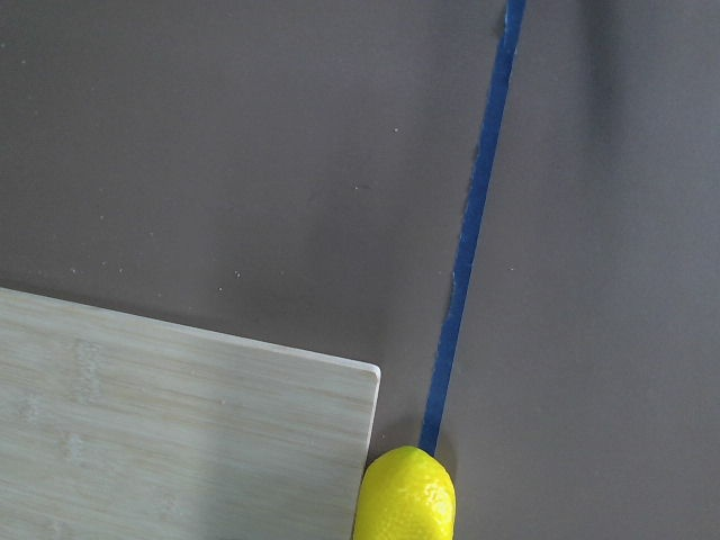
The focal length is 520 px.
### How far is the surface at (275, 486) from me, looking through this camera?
0.302 m.

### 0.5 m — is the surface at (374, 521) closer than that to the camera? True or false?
True.

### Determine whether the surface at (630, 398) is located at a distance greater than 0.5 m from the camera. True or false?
False.

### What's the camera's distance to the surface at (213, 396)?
0.304 m.

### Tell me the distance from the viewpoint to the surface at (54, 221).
0.327 m.

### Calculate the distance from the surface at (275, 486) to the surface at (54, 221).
0.214 m.

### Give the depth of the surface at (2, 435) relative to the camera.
0.321 m.

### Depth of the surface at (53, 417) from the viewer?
0.316 m.

